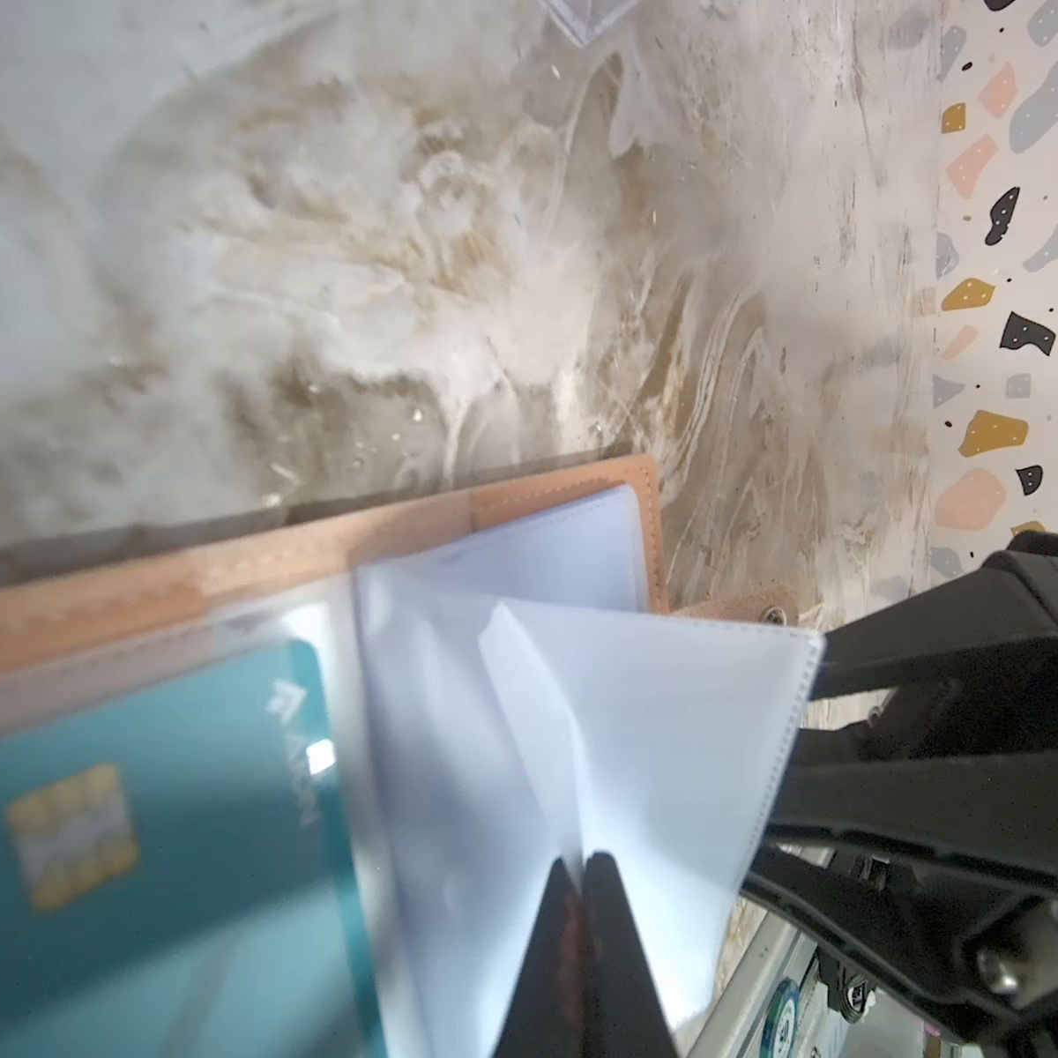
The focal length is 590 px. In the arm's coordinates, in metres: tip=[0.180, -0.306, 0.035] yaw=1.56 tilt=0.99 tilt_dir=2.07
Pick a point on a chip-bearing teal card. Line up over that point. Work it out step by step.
Chip-bearing teal card: at (95, 887)
Where the gripper would land: (502, 867)
Error right in the picture ≈ -0.055 m
Error up in the picture ≈ 0.022 m (measured in the arm's xy plane; from this camera angle, the point appears below the landing spot)
Picture right, in the arm's axes = (cos(yaw), sin(yaw)) = (cos(1.56), sin(1.56)) = (0.011, 1.000)
Picture up, in the arm's axes = (-sin(yaw), cos(yaw)) = (-1.000, 0.011)
Move = error right · picture right + error up · picture up = -0.055 · (0.011, 1.000) + 0.022 · (-1.000, 0.011) = (-0.023, -0.055) m
New position = tip + move = (0.180, -0.306) + (-0.023, -0.055) = (0.157, -0.361) m
Length of the move = √((-0.023)² + (-0.055)²) = 0.060 m
Lined up before moving (within 0.02 m)? 0.060 ≥ 0.02, so no
